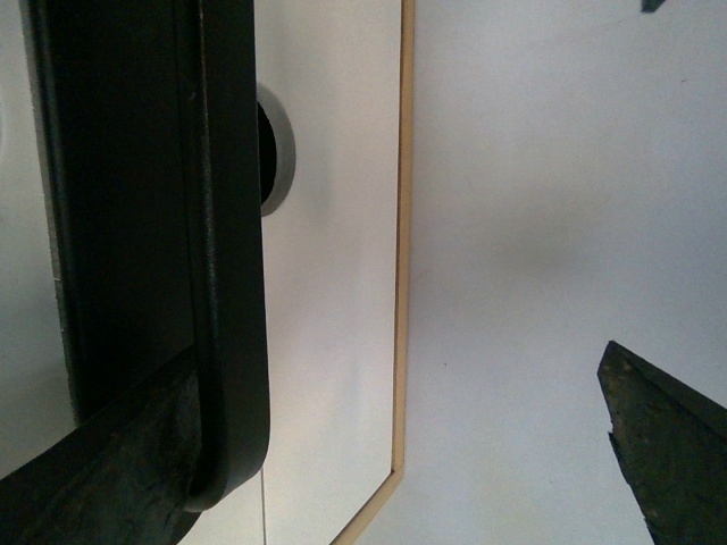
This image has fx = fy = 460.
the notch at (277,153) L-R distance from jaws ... left: 0.037 metres
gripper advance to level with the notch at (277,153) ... 0.066 metres
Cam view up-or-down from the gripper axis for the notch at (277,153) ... up
